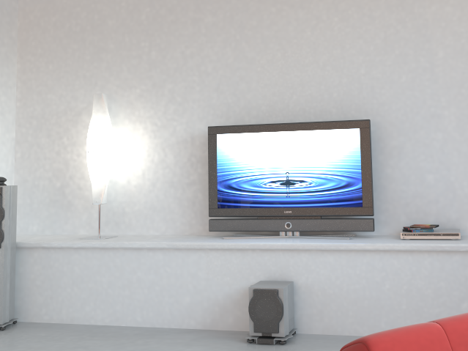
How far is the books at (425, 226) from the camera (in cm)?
492.0
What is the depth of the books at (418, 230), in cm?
493.2
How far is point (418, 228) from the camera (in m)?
4.93
